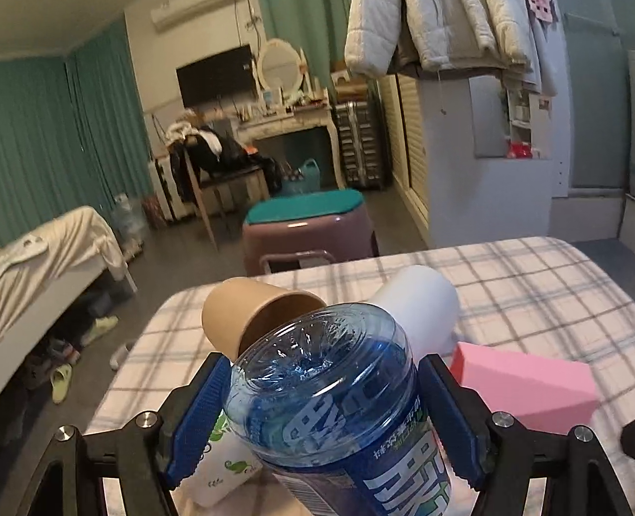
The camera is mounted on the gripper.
(1) So how far away from us is pixel (514, 377) in this picture?
Solution: 0.4 feet.
(2) How far does pixel (291, 131) lie from the point of view of this shot?
Solution: 7.0 feet.
(3) In this image, which is closer: pixel (568, 282) or pixel (237, 74)?
Solution: Pixel (568, 282).
(4) What is the distance between the camera and pixel (171, 46)?
Solution: 7.2 feet.
(5) Tell me the distance from the camera to pixel (365, 139).
Solution: 6.9 feet.
(6) Tell me how far it is between pixel (568, 282) and pixel (514, 377).
Solution: 0.7 feet.
